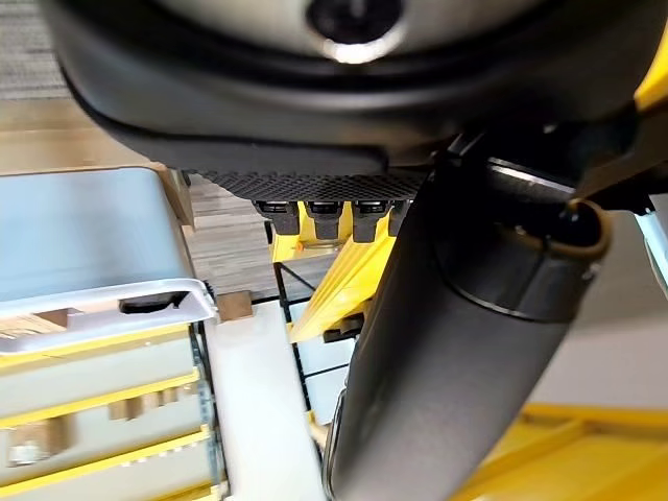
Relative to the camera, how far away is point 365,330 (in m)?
0.075

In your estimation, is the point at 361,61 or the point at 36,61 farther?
the point at 36,61

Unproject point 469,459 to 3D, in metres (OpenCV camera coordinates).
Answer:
(0.026, 0.043, 0.069)

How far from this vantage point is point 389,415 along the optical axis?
6.7 cm

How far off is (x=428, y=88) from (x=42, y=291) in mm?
761

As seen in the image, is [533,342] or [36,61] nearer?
[533,342]

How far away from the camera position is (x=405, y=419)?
0.216ft

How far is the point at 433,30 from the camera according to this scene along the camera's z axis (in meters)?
0.040

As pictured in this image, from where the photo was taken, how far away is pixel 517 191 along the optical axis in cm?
4.9

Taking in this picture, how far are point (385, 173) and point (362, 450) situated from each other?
6.4 centimetres

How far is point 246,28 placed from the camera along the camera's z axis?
40 mm

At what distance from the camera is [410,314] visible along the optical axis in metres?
0.058

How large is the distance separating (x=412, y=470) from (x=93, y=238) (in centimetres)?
76.0

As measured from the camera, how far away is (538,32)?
40 mm

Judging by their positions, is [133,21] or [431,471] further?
[431,471]

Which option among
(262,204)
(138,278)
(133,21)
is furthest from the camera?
(138,278)

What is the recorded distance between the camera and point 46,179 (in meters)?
0.643

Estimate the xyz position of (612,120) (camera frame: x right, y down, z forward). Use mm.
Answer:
(41, -22, 49)

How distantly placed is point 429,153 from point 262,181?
0.045 m

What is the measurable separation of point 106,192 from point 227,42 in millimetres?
806

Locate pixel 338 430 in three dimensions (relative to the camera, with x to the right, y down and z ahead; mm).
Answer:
(-3, 45, 86)

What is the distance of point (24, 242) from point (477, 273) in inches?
32.25

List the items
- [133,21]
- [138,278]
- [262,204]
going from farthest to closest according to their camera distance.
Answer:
[138,278] > [262,204] > [133,21]
